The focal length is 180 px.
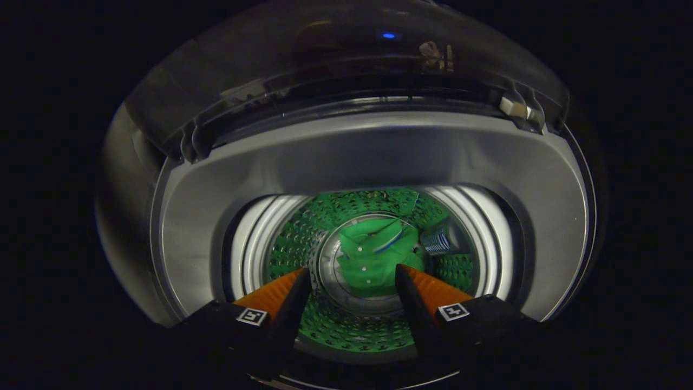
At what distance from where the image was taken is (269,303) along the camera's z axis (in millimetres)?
84

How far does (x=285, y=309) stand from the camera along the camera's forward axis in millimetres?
81

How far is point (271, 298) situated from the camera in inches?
3.59

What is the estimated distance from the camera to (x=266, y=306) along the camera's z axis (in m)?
0.079
